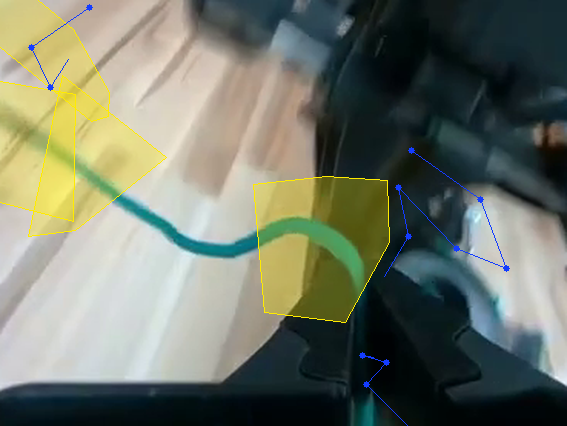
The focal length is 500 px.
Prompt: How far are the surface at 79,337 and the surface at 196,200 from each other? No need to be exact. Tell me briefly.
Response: Estimated: 13 centimeters.

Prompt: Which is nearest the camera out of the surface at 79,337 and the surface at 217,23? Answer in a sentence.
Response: That's the surface at 217,23.

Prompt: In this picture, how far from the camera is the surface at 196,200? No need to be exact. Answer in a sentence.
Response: The depth is 36 centimeters.

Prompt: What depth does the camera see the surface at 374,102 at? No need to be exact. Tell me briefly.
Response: 17 centimeters.

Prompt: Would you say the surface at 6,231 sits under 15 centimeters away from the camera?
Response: No.

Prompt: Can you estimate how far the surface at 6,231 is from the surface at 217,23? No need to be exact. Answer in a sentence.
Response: That's roughly 18 centimeters.

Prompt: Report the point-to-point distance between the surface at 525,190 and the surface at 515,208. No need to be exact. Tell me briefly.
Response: Around 47 centimeters, point to point.

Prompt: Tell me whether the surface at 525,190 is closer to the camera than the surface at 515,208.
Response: Yes.

